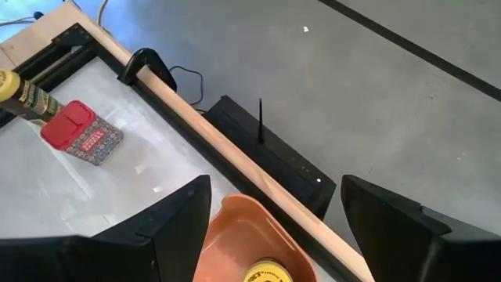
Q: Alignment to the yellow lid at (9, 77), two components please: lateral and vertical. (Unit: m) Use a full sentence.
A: To aim the arm at the yellow lid at (9, 77), jog it 0.341 metres to the left and 0.017 metres up.
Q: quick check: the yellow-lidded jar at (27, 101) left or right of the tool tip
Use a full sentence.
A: To center on the yellow-lidded jar at (27, 101), the arm must translate left.
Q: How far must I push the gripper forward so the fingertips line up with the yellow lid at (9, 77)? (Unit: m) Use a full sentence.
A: The approach depth from the fingertips to the yellow lid at (9, 77) is about 0.250 metres.
